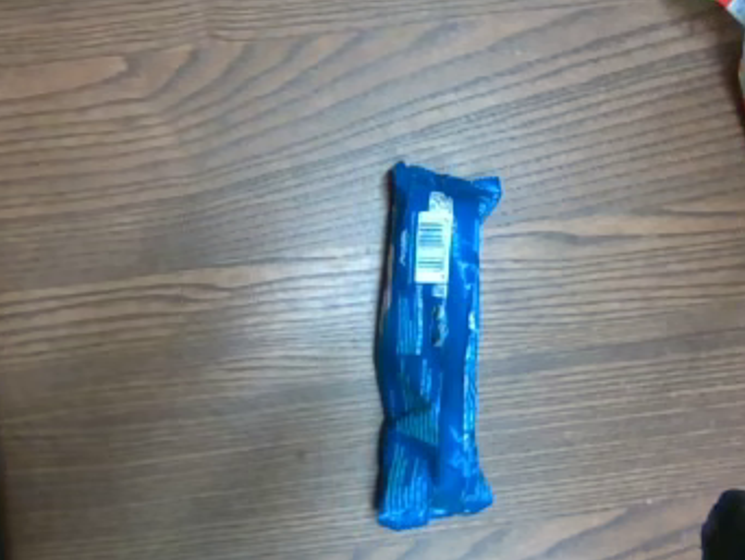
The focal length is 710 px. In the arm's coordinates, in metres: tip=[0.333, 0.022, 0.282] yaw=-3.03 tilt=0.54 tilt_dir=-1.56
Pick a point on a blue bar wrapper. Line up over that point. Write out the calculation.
Blue bar wrapper: pixel (432, 484)
Spot straight below the gripper: (285, 384)
Offset right in the image: about 0.077 m
Offset up in the image: about -0.050 m
Image right, in the arm's axes = (cos(yaw), sin(yaw)) = (cos(-3.03), sin(-3.03)) = (-0.994, -0.111)
Image up, in the arm's axes = (-sin(yaw), cos(yaw)) = (0.111, -0.994)
Move = offset right * image right + offset up * image up = 0.077 * (-0.994, -0.111) + (-0.050) * (0.111, -0.994) = (-0.082, 0.041) m
Target = tip + move = (0.333, 0.022) + (-0.082, 0.041) = (0.251, 0.063) m
Length of the move = sqrt((-0.082)^2 + 0.041^2) = 0.092 m
Lined up before moving (within 0.02 m)? 0.092 >= 0.02, so no
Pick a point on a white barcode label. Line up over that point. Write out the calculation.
White barcode label: pixel (432, 221)
Spot straight below the gripper: (285, 384)
Offset right in the image: about 0.075 m
Offset up in the image: about 0.086 m
Image right, in the arm's axes = (cos(yaw), sin(yaw)) = (cos(-3.03), sin(-3.03)) = (-0.994, -0.111)
Image up, in the arm's axes = (-sin(yaw), cos(yaw)) = (0.111, -0.994)
Move = offset right * image right + offset up * image up = 0.075 * (-0.994, -0.111) + 0.086 * (0.111, -0.994) = (-0.065, -0.094) m
Target = tip + move = (0.333, 0.022) + (-0.065, -0.094) = (0.268, -0.072) m
Length of the move = sqrt((-0.065)^2 + (-0.094)^2) = 0.114 m
Lined up before moving (within 0.02 m)? 0.114 >= 0.02, so no
